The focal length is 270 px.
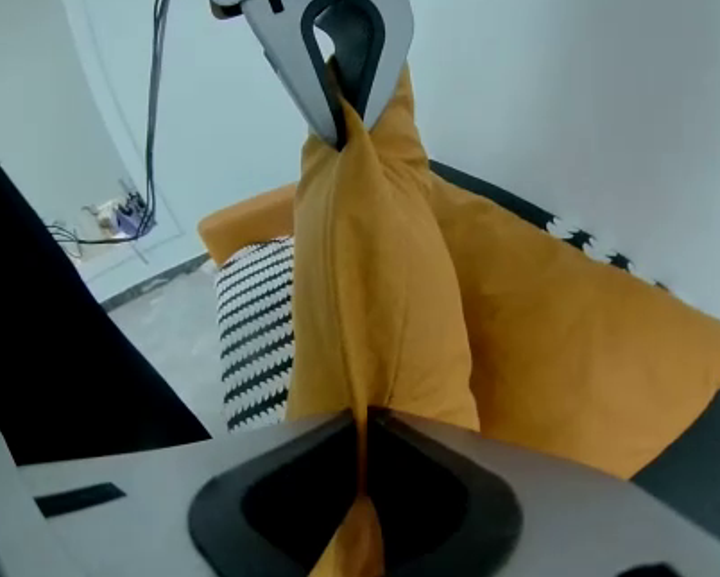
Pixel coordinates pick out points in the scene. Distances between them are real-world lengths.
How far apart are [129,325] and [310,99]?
1.726 metres

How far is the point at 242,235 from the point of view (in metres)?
0.888

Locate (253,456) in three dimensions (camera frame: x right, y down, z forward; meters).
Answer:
(-0.031, 0.049, 0.071)

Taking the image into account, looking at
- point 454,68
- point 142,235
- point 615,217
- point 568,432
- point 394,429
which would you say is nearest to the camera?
point 394,429

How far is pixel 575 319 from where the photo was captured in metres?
0.231

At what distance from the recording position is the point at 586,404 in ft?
0.655

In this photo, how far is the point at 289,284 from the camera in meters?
0.756

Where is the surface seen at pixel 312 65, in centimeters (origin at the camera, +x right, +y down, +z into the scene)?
(-2.8, -12.8, 12.6)

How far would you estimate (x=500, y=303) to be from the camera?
0.277m

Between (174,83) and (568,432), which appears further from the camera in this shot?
(174,83)

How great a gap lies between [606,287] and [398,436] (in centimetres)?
29.0

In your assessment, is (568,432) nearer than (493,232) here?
Yes

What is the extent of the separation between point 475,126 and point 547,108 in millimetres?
157

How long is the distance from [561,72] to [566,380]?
1.271 feet

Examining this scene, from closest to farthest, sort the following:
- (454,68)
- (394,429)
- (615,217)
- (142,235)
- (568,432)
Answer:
(394,429) → (568,432) → (615,217) → (454,68) → (142,235)

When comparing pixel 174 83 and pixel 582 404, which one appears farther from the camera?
pixel 174 83

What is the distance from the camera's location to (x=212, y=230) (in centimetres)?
83.0

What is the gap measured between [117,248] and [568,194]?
1.905 meters

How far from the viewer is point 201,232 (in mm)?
824

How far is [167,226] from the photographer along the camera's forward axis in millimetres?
1278

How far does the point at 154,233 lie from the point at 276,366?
1260 millimetres

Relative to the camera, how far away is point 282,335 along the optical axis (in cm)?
63.1

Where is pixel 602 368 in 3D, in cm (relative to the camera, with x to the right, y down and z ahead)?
(23.1, 8.1, 20.1)
